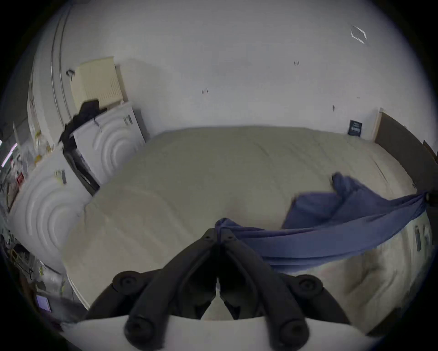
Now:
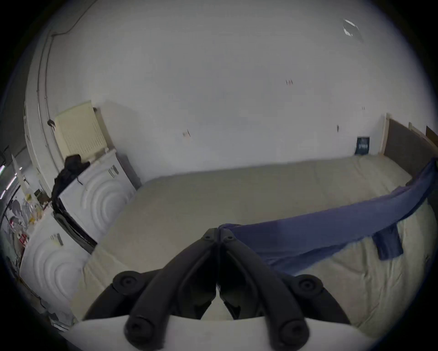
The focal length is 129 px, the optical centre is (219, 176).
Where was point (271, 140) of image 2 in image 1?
[276, 106]
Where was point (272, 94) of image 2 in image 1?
[281, 70]
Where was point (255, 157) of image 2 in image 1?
[261, 118]
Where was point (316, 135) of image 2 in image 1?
[313, 109]
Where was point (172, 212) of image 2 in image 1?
[190, 147]
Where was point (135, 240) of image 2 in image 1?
[151, 168]
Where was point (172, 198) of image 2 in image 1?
[188, 140]
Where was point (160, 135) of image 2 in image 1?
[180, 91]
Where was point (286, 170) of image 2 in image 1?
[287, 129]
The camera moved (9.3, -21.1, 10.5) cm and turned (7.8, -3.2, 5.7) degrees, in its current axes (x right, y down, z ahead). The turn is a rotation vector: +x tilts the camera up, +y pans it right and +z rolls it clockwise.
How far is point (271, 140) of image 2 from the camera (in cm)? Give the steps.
Same point in image 1: (276, 106)
Lens distortion: too large to triangulate
Depth ≈ 69.0 cm
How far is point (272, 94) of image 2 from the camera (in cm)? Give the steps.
Same point in image 1: (281, 70)
Lens distortion: too large to triangulate
Depth ≈ 54.8 cm
